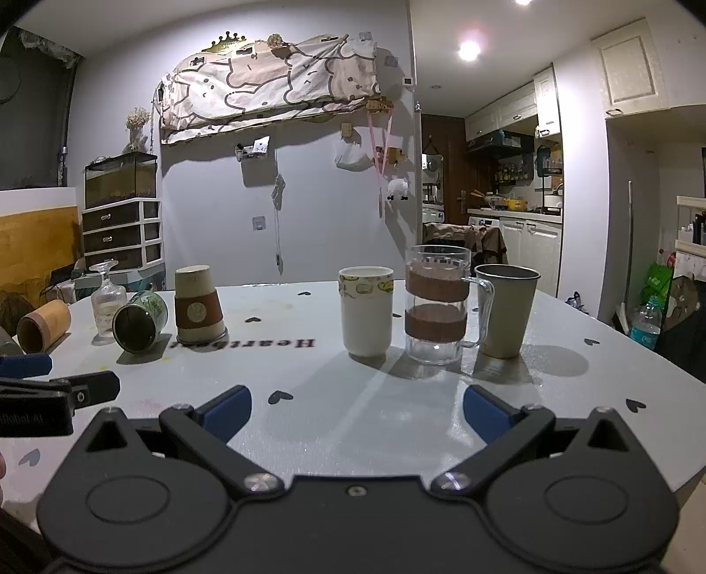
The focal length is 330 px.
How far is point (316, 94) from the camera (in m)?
1.099
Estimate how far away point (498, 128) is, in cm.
243.4
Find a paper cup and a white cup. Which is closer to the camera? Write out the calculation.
Paper cup: at (197, 305), depth ≈ 41.9 cm
White cup: at (364, 288), depth ≈ 35.2 cm
Depths: 35.2 < 41.9
Closer: white cup
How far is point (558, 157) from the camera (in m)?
1.905
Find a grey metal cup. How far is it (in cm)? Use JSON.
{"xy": [516, 284], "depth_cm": 32.8}
